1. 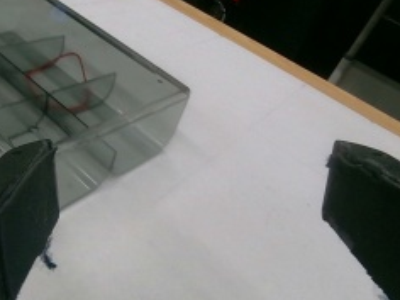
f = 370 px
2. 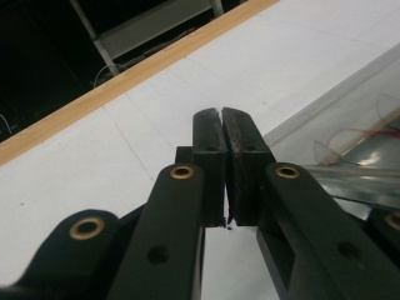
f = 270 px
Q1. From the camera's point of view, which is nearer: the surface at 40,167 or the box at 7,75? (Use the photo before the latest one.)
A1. The surface at 40,167

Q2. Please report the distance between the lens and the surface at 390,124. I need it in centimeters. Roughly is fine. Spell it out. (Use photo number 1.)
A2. Forty-seven centimetres

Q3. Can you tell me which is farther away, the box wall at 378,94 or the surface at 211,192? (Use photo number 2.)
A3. The box wall at 378,94

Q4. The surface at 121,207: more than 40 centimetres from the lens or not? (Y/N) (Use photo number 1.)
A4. N

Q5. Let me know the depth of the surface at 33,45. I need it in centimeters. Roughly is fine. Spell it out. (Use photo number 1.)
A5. Twenty-six centimetres

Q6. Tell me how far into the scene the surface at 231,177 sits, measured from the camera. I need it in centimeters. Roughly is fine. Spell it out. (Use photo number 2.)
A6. Nine centimetres

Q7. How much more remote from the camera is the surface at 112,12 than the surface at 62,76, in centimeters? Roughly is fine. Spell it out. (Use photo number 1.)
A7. Thirteen centimetres

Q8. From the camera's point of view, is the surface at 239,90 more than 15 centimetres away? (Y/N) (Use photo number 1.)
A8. Y

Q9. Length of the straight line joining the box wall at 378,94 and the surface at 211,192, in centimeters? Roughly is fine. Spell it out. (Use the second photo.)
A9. Sixteen centimetres

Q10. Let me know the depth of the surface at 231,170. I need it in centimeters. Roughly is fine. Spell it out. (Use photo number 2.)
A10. Nine centimetres

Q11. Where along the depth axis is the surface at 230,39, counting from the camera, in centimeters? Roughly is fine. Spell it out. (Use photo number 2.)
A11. Thirty-five centimetres

